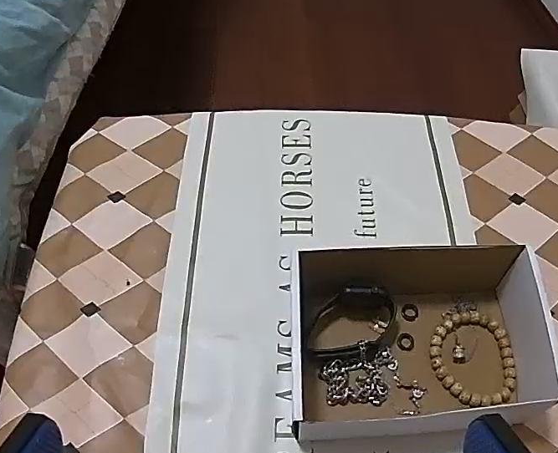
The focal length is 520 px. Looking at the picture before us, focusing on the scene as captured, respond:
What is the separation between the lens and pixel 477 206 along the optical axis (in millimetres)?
457

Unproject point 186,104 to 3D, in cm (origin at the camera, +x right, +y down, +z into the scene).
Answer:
(-22.0, -29.9, 120.5)

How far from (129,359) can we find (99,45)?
20.31 inches

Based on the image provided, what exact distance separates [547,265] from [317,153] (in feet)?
0.798

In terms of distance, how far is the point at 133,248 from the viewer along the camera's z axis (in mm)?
441

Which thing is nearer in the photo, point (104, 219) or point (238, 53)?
point (104, 219)

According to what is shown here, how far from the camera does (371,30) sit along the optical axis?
53.68 inches

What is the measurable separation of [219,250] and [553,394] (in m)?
0.290

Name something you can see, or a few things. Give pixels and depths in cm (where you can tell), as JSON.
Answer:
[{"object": "box", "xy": [536, 318], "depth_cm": 33.0}, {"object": "tabletop", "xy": [105, 305], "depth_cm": 41.0}, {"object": "bead bracelet", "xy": [473, 357]}]

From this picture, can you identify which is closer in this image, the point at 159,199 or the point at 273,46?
the point at 159,199

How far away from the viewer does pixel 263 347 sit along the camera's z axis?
0.387 meters

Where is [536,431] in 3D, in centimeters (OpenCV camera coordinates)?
(20.1, 15.4, 33.7)

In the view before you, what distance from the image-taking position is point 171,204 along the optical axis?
18.38 inches

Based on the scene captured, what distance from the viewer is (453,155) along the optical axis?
493 millimetres

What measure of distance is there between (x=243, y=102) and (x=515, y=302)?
947 millimetres

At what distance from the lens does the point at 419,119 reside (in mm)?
522

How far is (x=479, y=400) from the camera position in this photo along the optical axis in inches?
13.71

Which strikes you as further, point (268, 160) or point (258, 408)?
point (268, 160)
